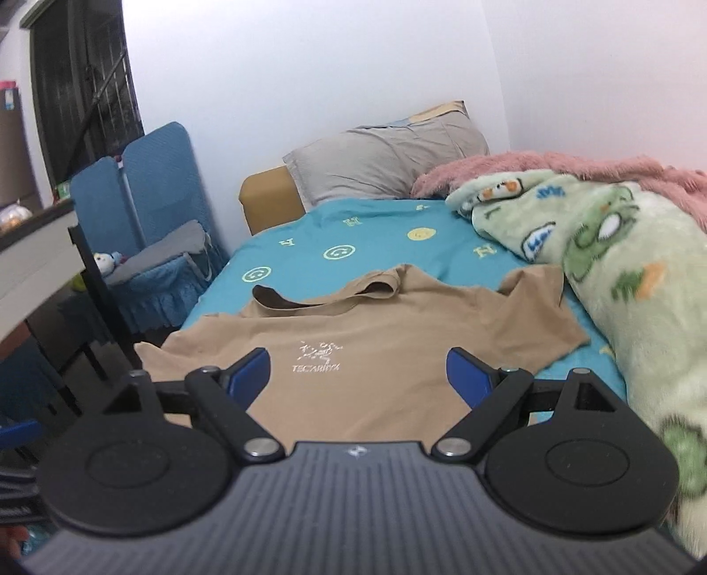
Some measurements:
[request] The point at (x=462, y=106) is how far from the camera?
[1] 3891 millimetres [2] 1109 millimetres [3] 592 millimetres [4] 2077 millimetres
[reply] 2
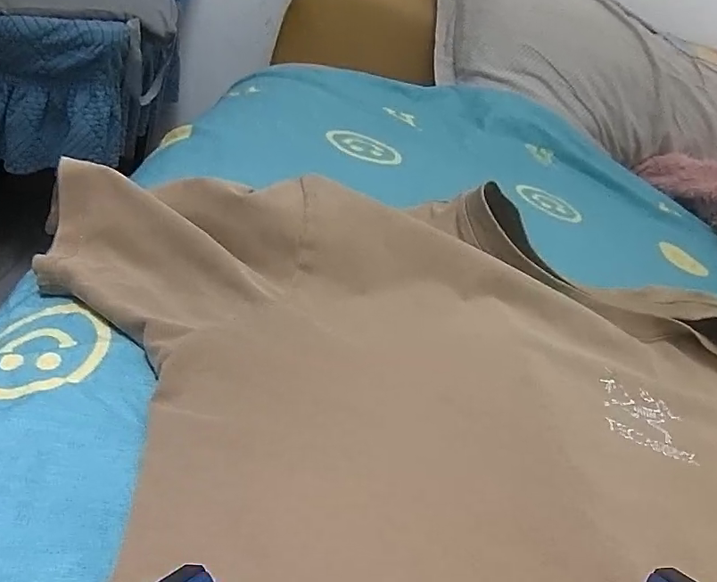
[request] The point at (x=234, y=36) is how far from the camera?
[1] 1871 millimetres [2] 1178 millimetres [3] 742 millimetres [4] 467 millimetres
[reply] 2
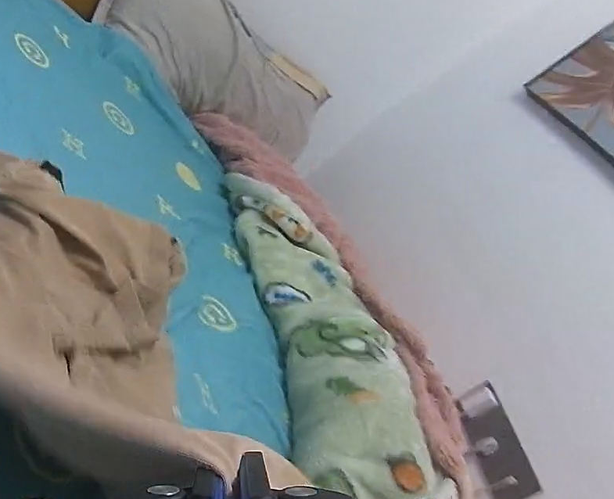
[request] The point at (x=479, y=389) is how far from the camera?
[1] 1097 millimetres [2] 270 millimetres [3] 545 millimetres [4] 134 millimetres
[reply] 1
